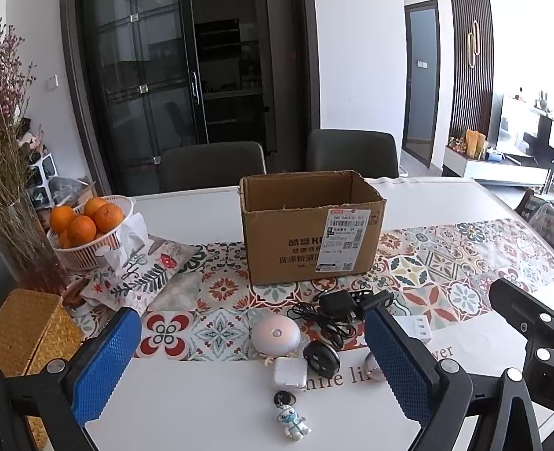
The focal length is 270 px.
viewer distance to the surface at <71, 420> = 1.5 inches
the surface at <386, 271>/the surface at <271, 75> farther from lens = the surface at <271, 75>
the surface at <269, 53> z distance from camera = 59.8 inches
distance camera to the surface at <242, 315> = 17.1 inches
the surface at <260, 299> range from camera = 18.4 inches
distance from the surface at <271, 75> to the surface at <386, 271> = 61.5 inches
